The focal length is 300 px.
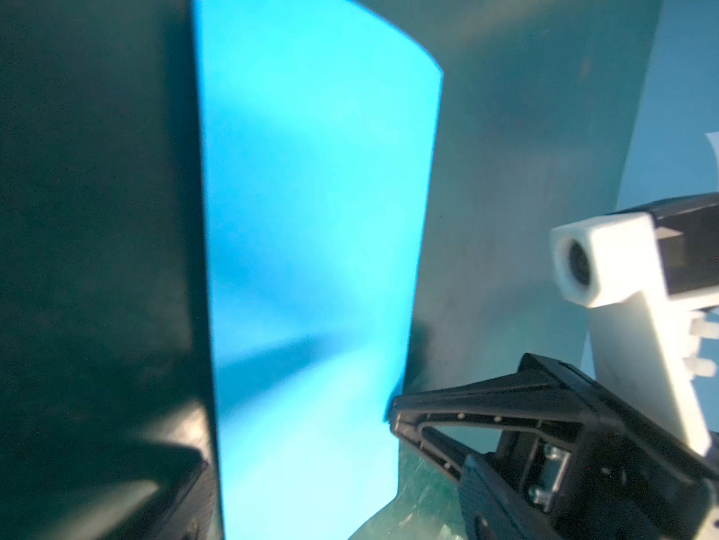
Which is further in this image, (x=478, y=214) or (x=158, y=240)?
(x=478, y=214)

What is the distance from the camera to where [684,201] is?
10.8 centimetres

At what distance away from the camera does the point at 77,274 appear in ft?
0.20

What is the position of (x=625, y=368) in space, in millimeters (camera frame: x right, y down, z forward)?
(102, 36, 123)

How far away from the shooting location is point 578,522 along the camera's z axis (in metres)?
0.12

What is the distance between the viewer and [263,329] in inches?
3.75

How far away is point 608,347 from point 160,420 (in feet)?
0.54

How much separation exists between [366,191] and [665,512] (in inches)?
5.60

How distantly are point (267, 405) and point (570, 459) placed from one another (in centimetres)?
11.7

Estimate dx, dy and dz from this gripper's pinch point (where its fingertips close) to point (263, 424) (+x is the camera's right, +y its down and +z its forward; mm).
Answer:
(-25, -6, 10)

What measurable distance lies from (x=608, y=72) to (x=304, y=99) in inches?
14.99

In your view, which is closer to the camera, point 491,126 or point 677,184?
point 491,126

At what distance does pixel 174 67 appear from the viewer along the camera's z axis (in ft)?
0.23

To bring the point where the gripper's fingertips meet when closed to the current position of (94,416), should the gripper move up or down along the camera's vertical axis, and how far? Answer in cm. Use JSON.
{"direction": "up", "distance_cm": 2.3}

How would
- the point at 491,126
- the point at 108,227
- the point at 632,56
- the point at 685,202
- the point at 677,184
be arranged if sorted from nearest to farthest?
the point at 108,227, the point at 685,202, the point at 491,126, the point at 632,56, the point at 677,184

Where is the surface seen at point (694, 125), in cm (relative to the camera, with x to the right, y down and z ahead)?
(46.3, -18.7, 47.2)

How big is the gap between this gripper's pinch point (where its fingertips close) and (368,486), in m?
0.08

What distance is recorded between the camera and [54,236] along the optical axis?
5.8 centimetres

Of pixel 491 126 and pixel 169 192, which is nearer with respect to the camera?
pixel 169 192

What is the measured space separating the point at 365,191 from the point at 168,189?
6.8 cm

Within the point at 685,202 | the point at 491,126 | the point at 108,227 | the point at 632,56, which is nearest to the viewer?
the point at 108,227

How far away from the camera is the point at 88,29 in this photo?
5.9 cm

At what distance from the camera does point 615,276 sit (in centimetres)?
10.7

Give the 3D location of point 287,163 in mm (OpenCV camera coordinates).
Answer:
(-23, -30, 93)

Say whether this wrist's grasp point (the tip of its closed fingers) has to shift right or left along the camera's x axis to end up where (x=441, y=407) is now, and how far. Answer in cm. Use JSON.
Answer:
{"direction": "right", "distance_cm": 4.6}

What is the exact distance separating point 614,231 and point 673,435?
70 mm

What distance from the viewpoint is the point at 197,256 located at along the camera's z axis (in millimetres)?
79
